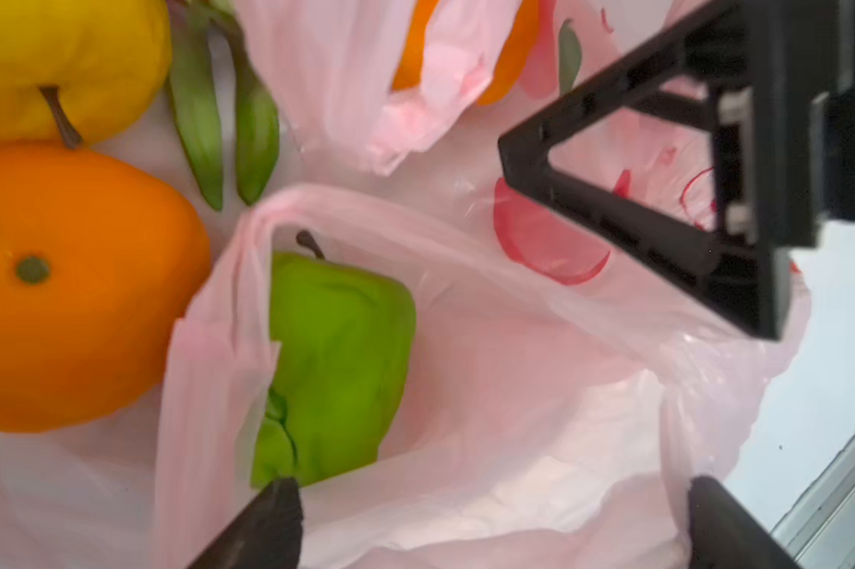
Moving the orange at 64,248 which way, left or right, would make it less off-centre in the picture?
right
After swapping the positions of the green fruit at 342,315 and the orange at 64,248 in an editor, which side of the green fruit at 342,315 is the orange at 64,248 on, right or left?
right
